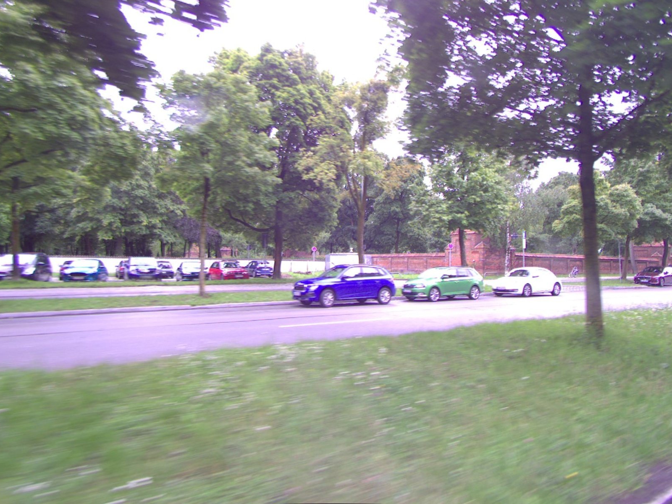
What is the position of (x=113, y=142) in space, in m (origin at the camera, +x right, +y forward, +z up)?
(-7.40, 13.75, 3.49)

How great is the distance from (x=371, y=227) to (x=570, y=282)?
118 feet

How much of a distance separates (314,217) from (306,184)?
12.2 ft

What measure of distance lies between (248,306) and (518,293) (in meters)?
13.1

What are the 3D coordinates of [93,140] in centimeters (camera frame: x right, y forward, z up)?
(-803, 1368, 355)

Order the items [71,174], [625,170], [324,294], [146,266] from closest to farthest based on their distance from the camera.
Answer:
1. [324,294]
2. [71,174]
3. [146,266]
4. [625,170]

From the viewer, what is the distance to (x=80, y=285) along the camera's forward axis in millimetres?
18324

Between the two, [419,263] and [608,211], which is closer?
[608,211]

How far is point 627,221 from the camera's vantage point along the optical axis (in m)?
30.6

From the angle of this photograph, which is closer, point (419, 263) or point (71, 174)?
point (71, 174)

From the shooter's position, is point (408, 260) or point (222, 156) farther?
point (408, 260)

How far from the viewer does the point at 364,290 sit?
15.9m

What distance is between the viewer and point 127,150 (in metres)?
14.3

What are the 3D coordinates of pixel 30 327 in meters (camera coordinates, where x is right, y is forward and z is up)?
(-6.66, 8.99, -1.58)

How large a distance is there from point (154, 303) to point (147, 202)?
3418 centimetres

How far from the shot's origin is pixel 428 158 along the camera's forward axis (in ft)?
25.9

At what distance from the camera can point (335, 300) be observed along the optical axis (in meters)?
16.5

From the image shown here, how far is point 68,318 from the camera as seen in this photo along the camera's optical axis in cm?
1046

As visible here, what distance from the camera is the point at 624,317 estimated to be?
8.69 metres

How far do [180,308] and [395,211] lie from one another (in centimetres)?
4723

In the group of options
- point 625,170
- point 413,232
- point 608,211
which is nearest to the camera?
point 608,211

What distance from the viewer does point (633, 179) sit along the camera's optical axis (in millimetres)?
36005

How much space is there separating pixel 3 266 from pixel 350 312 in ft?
61.7
